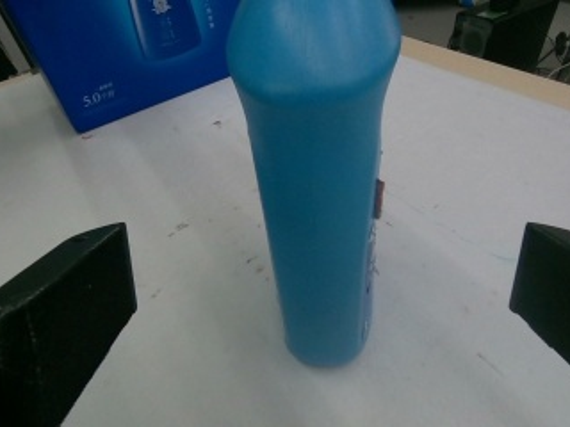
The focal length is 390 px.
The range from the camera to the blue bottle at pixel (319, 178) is 0.118 meters.
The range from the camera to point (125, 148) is 0.375 meters.
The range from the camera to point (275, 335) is 0.219 meters.
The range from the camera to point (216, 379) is 0.203 meters.
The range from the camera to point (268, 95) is 0.102 meters.
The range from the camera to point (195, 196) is 0.313 meters.
